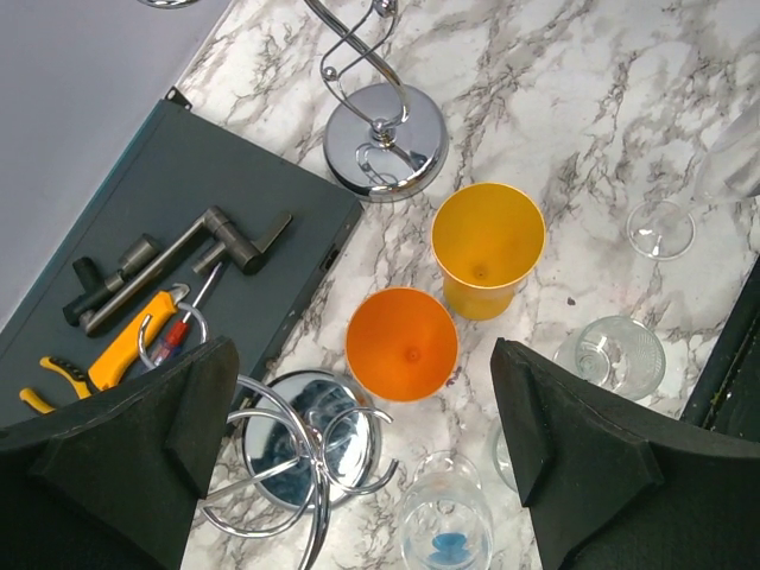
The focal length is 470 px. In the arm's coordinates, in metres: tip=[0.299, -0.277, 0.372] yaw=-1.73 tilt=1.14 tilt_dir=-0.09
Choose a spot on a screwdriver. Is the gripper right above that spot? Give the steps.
Screwdriver: at (170, 344)
Where the gripper would land: (415, 387)
Gap right in the image: about -0.256 m
Gap up in the image: about 0.048 m
Image right, in the arm's axes = (cos(yaw), sin(yaw)) = (cos(-1.73), sin(-1.73)) = (-0.159, -0.987)
Image up, in the arm's axes = (-sin(yaw), cos(yaw)) = (0.987, -0.159)
Move = gap right * image right + gap up * image up = -0.256 * (-0.159, -0.987) + 0.048 * (0.987, -0.159) = (0.088, 0.245) m
New position = tip + move = (0.299, -0.277) + (0.088, 0.245) = (0.387, -0.032) m
Length of the move = sqrt(0.088^2 + 0.245^2) = 0.260 m
Lined up (within 0.02 m)? 0.260 >= 0.02, so no
